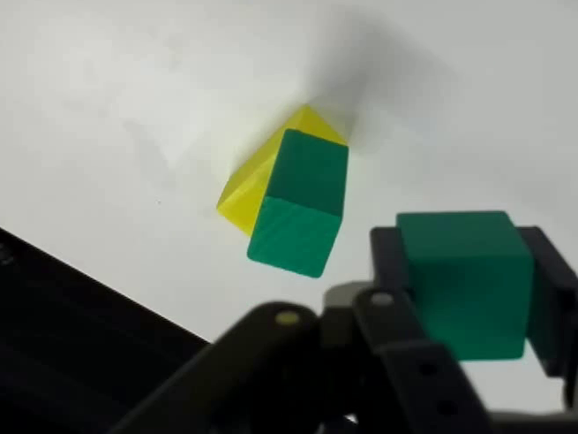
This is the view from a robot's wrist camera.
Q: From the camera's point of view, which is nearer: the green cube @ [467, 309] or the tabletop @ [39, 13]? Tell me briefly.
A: The green cube, I think.
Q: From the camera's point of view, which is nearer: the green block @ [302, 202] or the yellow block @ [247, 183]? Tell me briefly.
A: The green block, I think.
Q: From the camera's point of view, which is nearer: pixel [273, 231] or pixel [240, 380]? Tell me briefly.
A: Pixel [240, 380], I think.
